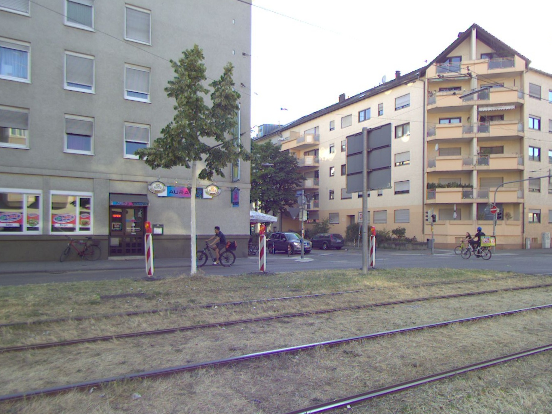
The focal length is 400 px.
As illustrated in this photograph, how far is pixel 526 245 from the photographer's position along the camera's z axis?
3515cm

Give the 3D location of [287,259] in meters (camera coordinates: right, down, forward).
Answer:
(0.59, 2.57, 20.35)

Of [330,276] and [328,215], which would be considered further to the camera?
[328,215]

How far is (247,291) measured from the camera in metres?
8.49

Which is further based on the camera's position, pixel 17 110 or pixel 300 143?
pixel 300 143

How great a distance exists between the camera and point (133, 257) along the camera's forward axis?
61.2 ft

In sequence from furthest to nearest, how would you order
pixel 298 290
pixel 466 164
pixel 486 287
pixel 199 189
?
pixel 466 164 → pixel 199 189 → pixel 486 287 → pixel 298 290

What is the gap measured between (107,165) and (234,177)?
624 centimetres

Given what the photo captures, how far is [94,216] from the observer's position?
60.5 ft

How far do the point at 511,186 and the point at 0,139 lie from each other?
3664 centimetres

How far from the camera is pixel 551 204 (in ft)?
125

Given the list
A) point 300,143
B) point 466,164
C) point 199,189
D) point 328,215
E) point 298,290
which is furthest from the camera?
point 300,143

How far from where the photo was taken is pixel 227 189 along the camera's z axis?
858 inches

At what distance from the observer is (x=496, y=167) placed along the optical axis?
35945mm

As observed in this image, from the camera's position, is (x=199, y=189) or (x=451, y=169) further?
(x=451, y=169)

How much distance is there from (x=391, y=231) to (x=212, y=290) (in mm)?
34934

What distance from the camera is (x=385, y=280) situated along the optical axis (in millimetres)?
10232

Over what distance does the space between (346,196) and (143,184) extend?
102ft

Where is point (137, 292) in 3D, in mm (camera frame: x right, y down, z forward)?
(-2790, 1671, 8085)

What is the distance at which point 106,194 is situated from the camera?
1874 centimetres

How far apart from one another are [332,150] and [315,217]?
11.3 meters

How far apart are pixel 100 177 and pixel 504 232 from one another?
32.3m

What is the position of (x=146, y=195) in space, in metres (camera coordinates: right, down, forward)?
(-6.31, -0.51, 19.64)
